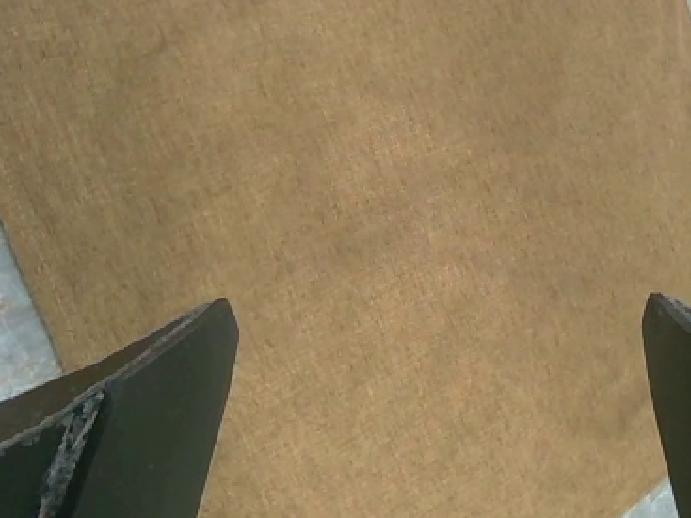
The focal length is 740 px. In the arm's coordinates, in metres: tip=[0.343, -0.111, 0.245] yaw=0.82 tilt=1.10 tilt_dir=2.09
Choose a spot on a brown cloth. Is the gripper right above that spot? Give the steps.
Brown cloth: pixel (341, 61)
Spot straight below the gripper: (193, 324)
Gap right in the picture ≈ 0.072 m
Gap up in the picture ≈ 0.143 m
Picture right, in the arm's axes = (cos(yaw), sin(yaw)) = (cos(0.82), sin(0.82)) = (0.682, 0.731)
Picture up, in the arm's axes = (-sin(yaw), cos(yaw)) = (-0.731, 0.682)
Move = gap right × picture right + gap up × picture up = 0.072 × (0.682, 0.731) + 0.143 × (-0.731, 0.682) = (-0.055, 0.150) m
Goal = tip + move = (0.343, -0.111) + (-0.055, 0.150) = (0.288, 0.039) m
Distance to move = √((-0.055)² + 0.150²) = 0.160 m
Lined up (within 0.02 m)? 0.160 ≥ 0.02, so no
